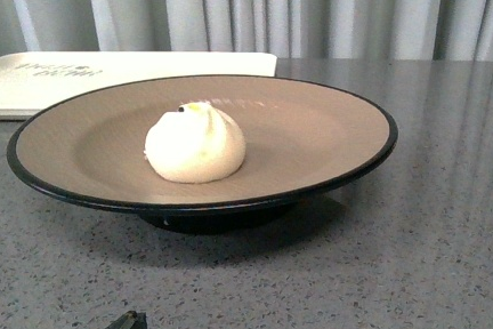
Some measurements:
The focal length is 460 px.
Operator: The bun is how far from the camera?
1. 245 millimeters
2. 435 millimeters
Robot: 1
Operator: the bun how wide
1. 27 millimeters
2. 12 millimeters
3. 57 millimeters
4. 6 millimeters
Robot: 3
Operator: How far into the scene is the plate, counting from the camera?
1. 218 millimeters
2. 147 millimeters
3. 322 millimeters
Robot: 3
